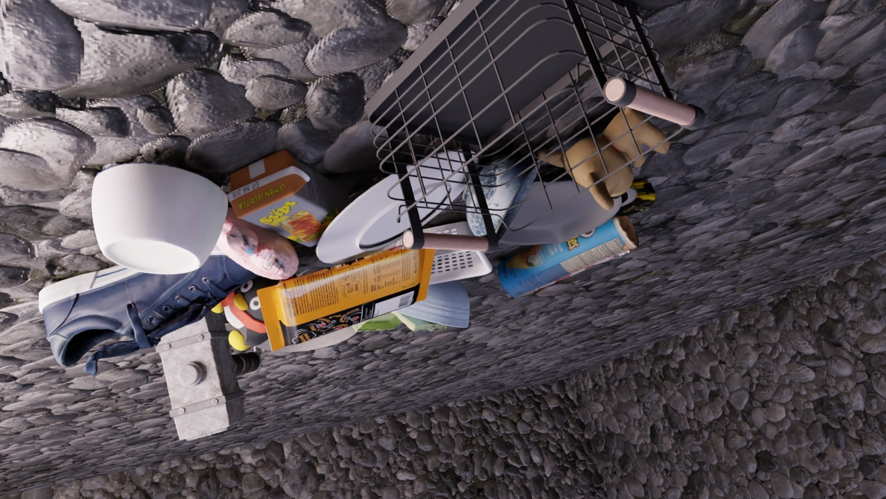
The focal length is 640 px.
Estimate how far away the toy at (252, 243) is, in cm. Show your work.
Edges: (222, 229), (297, 270)
Real size ≈ 8.9 cm
Apparent size = √((297 − 222)² + (270 − 229)²) = 85 px
Distance = focal length × real size ÷ apparent size = 640 × 8.9 ÷ 85 = 67.0 cm
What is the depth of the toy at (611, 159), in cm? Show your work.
Edges: (642, 113), (575, 182)
Real size ≈ 10.6 cm
Apparent size = √((642 − 575)² + (182 − 113)²) = 96 px
Distance = focal length × real size ÷ apparent size = 640 × 10.6 ÷ 96 = 70.7 cm
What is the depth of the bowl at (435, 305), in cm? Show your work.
Edges: (395, 313), (469, 313)
Real size ≈ 11.5 cm
Apparent size = 469 − 395 = 74 px
Distance = focal length × real size ÷ apparent size = 640 × 11.5 ÷ 74 = 99.5 cm
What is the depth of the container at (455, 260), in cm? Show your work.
Edges: (430, 278), (492, 267)
Real size ≈ 8.6 cm
Apparent size = √((492 − 430)² + (278 − 267)²) = 63 px
Distance = focal length × real size ÷ apparent size = 640 × 8.6 ÷ 63 = 87.4 cm
